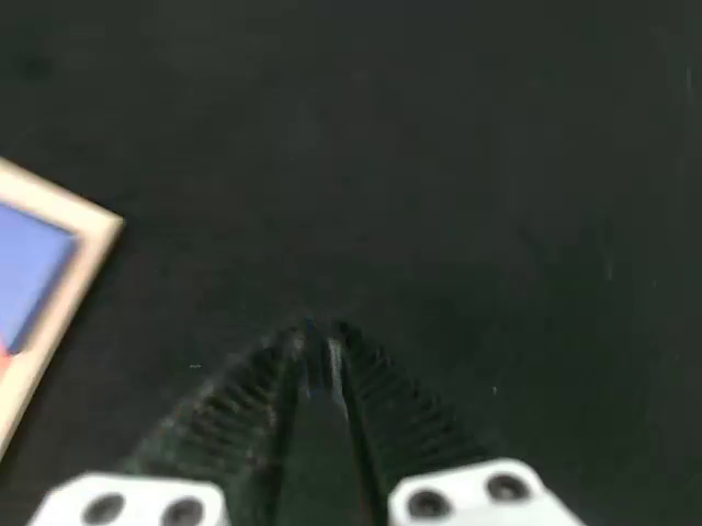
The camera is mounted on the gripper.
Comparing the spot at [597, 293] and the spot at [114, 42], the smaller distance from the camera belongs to the spot at [114, 42].
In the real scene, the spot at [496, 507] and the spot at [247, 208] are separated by 16.2 cm, point to point.
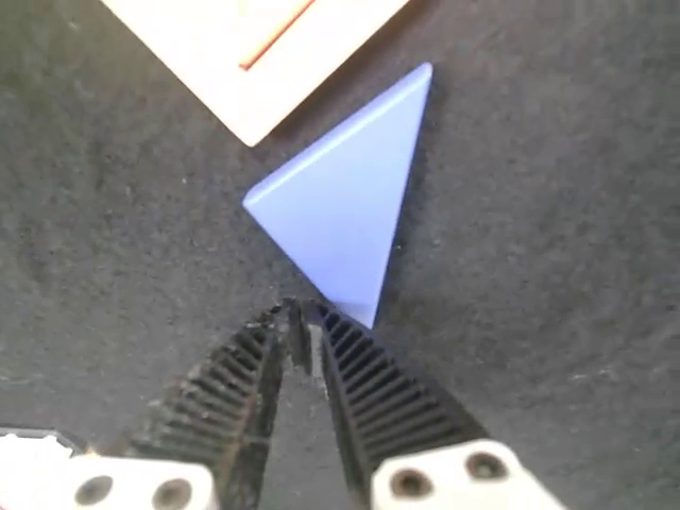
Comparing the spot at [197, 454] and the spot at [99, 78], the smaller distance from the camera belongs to the spot at [197, 454].
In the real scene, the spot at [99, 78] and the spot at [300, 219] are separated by 5.5 cm, point to point.
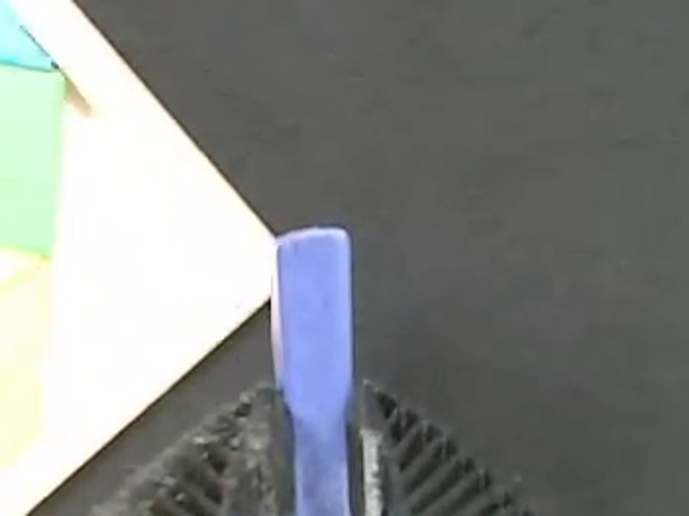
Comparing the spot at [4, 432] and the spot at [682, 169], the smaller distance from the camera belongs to the spot at [4, 432].
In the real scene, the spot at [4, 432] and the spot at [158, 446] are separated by 3.2 cm, point to point.
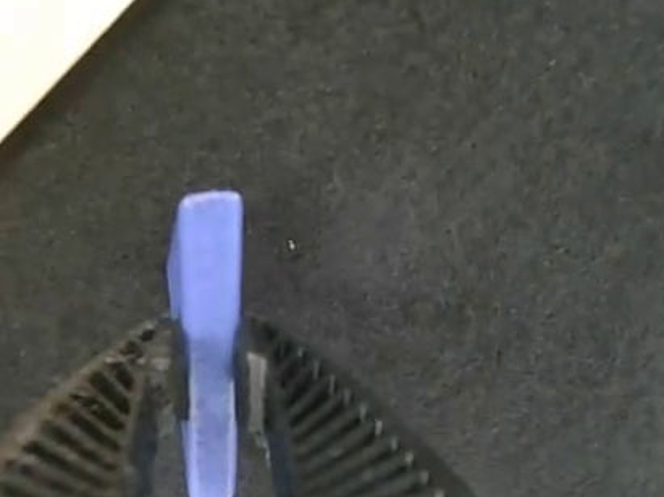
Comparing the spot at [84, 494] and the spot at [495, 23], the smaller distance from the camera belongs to the spot at [84, 494].
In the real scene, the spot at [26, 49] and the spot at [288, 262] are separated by 6.5 cm, point to point.
